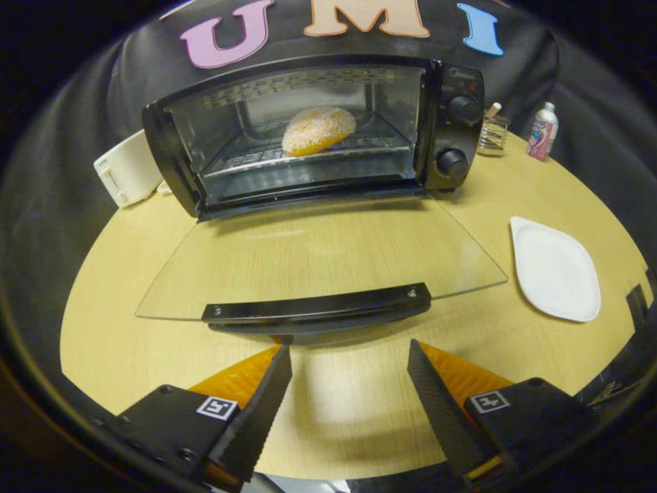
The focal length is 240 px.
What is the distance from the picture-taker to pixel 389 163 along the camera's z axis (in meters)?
0.27

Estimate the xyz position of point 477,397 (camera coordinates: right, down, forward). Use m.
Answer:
(0.054, 0.065, 0.058)

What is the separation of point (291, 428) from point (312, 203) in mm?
267

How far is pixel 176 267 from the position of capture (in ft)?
0.79

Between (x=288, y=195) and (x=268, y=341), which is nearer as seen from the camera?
(x=268, y=341)

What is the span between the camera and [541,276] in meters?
0.17

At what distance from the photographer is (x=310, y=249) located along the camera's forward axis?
239 mm

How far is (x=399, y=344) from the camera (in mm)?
152

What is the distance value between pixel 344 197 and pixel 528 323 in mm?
244

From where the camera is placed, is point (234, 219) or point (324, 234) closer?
point (324, 234)

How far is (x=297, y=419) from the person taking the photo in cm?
11.6

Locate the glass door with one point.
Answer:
(317, 258)

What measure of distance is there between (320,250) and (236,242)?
0.10 m

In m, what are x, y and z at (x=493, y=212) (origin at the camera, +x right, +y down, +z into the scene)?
(0.216, -0.055, 0.257)

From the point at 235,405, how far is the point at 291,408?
0.08m

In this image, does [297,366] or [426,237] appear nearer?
[297,366]

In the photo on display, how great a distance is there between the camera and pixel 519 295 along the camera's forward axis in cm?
16.1

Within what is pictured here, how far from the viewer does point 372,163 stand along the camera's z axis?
0.28 m
